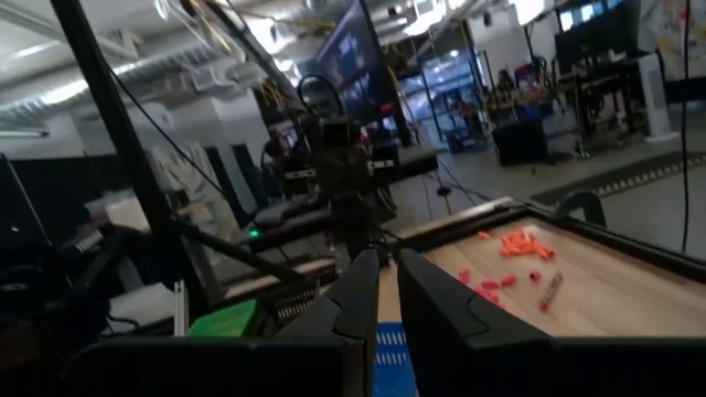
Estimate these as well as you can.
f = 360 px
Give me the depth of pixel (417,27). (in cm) 488.6cm
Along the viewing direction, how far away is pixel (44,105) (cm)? 374.9cm
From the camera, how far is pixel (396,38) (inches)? 193.5in
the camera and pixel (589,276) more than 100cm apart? no
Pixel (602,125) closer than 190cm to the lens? no
